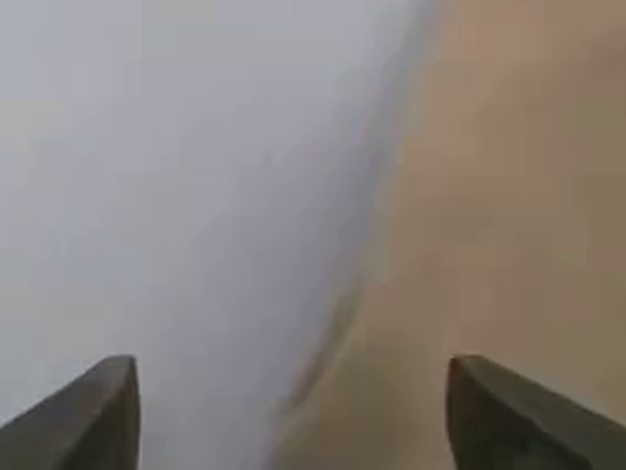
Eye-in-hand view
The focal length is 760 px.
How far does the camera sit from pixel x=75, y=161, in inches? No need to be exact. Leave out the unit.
6
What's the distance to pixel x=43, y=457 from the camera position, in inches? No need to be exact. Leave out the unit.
3
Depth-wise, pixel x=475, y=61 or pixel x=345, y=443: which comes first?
pixel x=345, y=443
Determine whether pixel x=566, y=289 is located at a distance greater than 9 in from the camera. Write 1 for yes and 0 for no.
0
